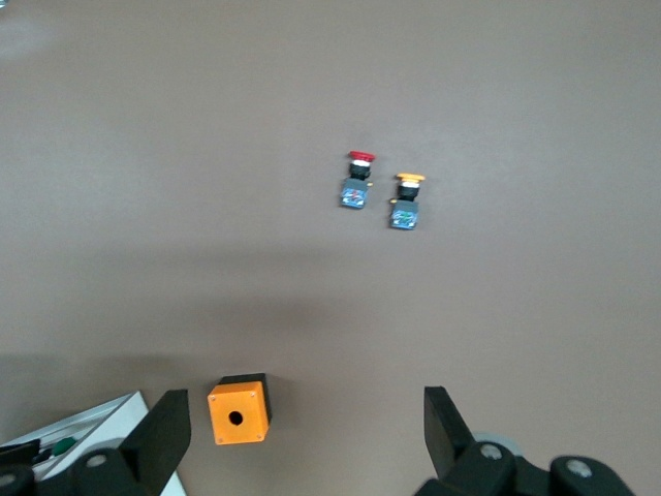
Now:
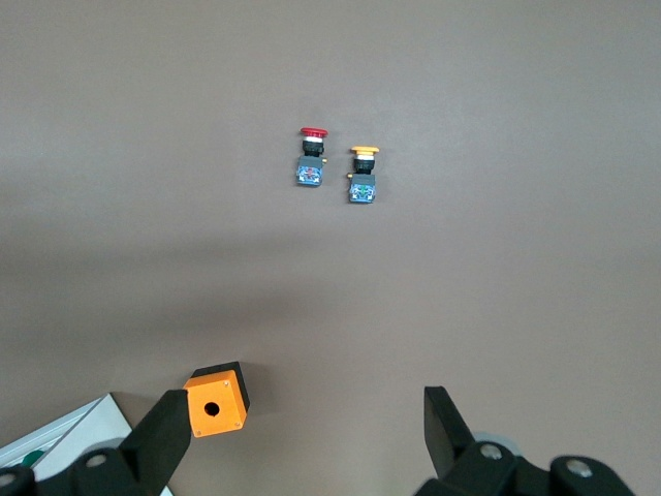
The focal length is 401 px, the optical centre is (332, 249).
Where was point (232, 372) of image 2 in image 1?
[259, 383]
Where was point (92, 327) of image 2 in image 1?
[130, 324]
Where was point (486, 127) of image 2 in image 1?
[535, 164]
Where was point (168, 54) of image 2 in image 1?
[230, 72]
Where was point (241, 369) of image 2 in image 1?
[267, 381]
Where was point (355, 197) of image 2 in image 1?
[397, 223]
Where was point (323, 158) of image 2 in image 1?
[369, 182]
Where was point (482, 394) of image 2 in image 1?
[509, 435]
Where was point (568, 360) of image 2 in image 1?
[604, 410]
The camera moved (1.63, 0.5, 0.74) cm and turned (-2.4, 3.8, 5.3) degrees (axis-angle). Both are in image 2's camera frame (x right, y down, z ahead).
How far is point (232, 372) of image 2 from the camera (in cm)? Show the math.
Match in image 1: (259, 383)
Lens distortion: small
Corrected for the turn = (259, 383) rotated by (2.4, -3.8, -5.3) degrees = (244, 374)
Shift in x = 244 - 232 = 12 px
Pixels from centre = 244 - 332 = -88 px
Depth = (focal length · move right - pixels from centre · move ahead) / shift = (401 · 1.63 - (-88) · 0.74) / 12 = (653.63 - (-65.12)) / 12 = 718.75 / 12 = 59.9 cm
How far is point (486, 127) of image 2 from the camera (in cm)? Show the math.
Match in image 1: (535, 164)
Lens distortion: small
Corrected for the turn = (535, 164) rotated by (2.4, -3.8, -5.3) degrees = (495, 132)
Shift in x = 495 - 486 = 9 px, too small to triangulate
Depth by eye ≈ 57.0 cm
